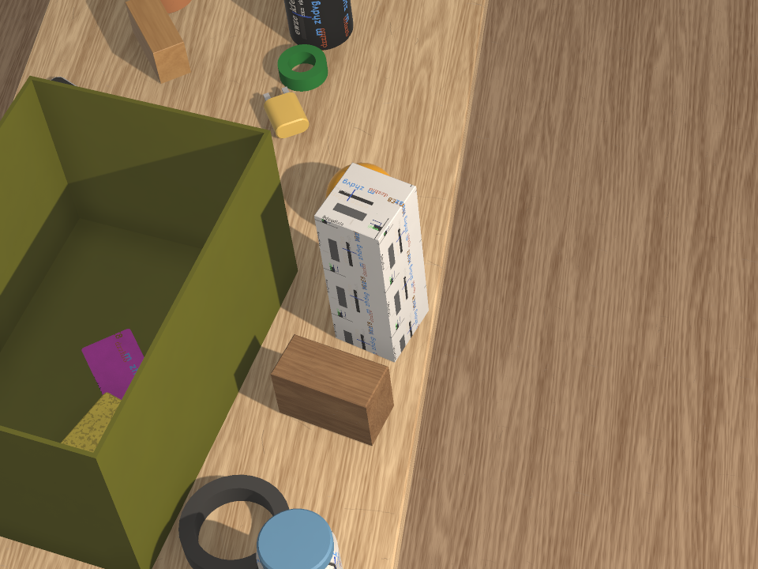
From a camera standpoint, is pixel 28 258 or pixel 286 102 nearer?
pixel 28 258

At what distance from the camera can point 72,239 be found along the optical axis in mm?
1884

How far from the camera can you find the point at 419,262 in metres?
1.72

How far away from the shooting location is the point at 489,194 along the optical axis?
2.79 meters

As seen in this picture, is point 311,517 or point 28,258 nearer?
point 311,517

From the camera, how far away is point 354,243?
1.62 metres

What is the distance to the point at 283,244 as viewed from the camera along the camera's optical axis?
1772 mm

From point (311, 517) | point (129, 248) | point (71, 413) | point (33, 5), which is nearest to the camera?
point (311, 517)

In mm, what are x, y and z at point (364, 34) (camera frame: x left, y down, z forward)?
(17, -291, 2039)

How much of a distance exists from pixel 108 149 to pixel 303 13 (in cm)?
32.3

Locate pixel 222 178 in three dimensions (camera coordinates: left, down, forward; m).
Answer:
(0.156, -0.105, 1.746)

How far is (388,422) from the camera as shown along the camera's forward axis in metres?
1.71

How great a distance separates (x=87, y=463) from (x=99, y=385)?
11.87 inches

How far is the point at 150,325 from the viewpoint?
5.926ft

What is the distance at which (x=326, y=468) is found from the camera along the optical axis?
1.69 m

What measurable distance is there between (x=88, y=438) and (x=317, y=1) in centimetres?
57.7

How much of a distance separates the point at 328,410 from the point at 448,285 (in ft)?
3.37
